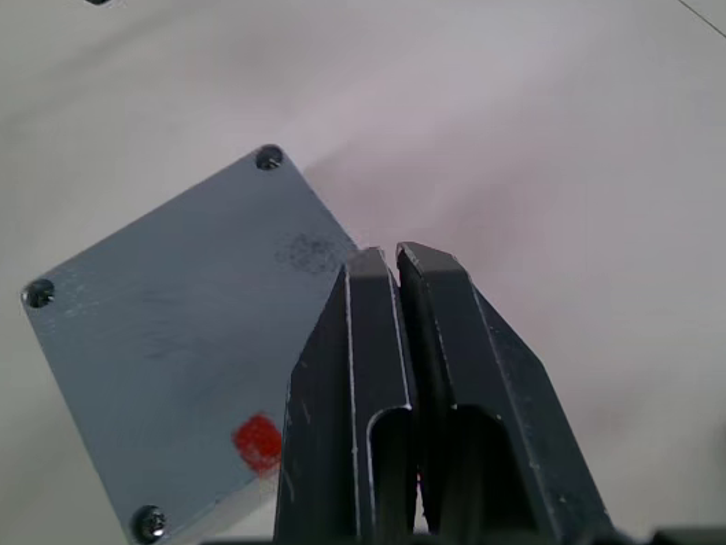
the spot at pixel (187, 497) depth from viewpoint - 4.4 inches.
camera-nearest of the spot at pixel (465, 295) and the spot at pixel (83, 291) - The spot at pixel (465, 295).
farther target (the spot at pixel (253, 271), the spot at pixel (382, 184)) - The spot at pixel (382, 184).
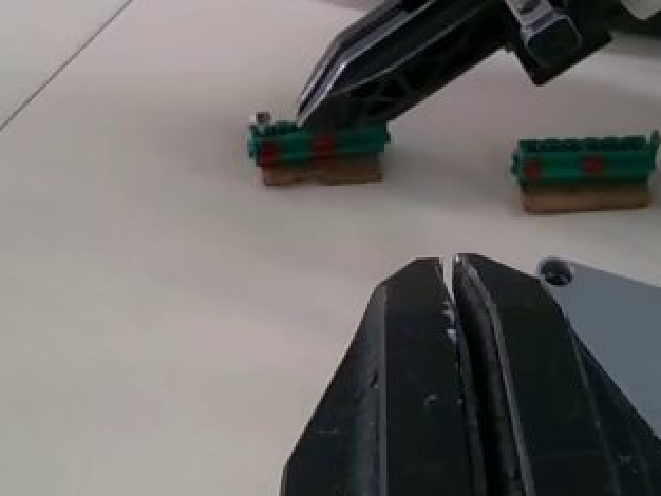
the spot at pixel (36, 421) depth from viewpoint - 9.1 inches.
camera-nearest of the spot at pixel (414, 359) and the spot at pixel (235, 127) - The spot at pixel (414, 359).
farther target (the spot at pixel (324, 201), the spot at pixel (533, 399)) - The spot at pixel (324, 201).
